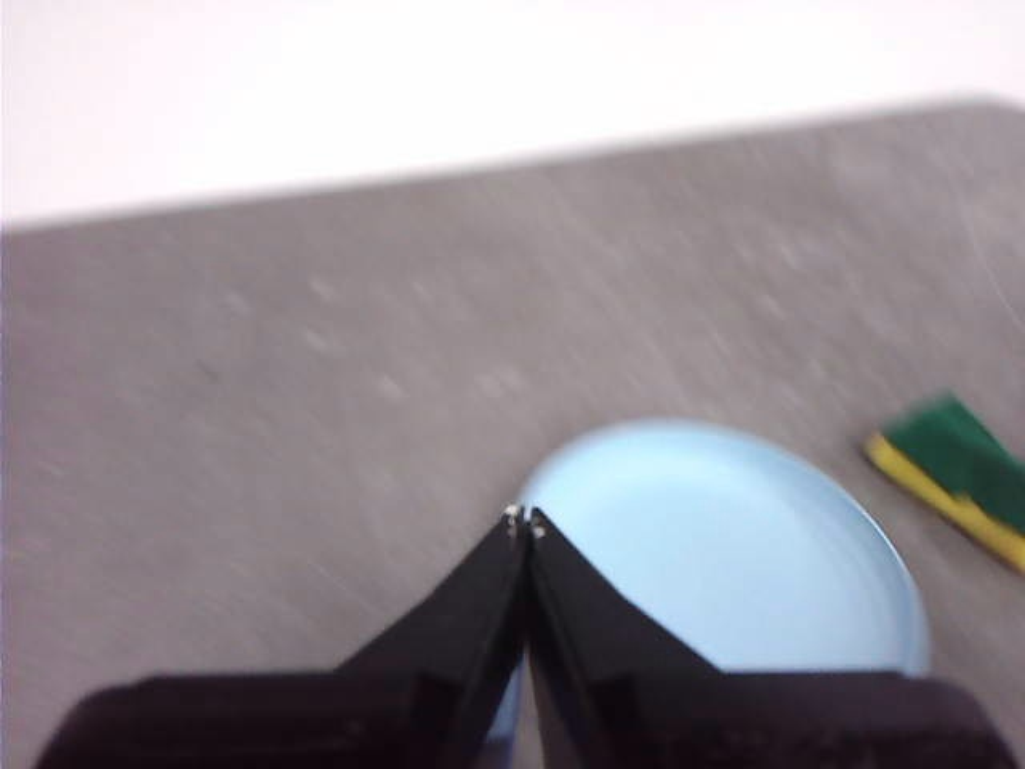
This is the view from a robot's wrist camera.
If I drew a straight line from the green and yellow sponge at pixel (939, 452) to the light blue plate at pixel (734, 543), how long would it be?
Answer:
13.5 centimeters
